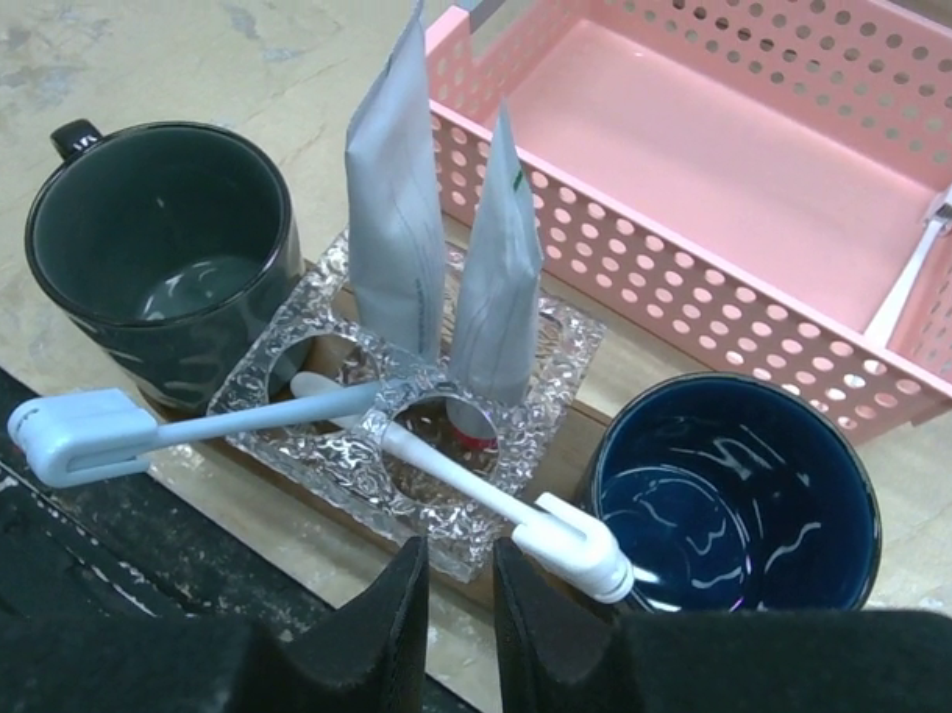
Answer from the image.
How far apart sideways are the gripper tips and the dark blue mug at (724, 484), and in what direction? Write numbers in words.
Answer:
right by ten centimetres
The basket at (748, 133) — depth? Write numbers in words.
Answer:
forty-two centimetres
How far away from the fingertips is the slim white toothbrush at (949, 206)? Write numbers in words.
Answer:
thirty-eight centimetres
Tell me if the basket at (748, 133) is further right than the fingers.
Answer:
yep
How far forward is the dark blue mug at (724, 484), measured from the fingertips along where the gripper points? Write numbers in words.
Answer:
nine centimetres
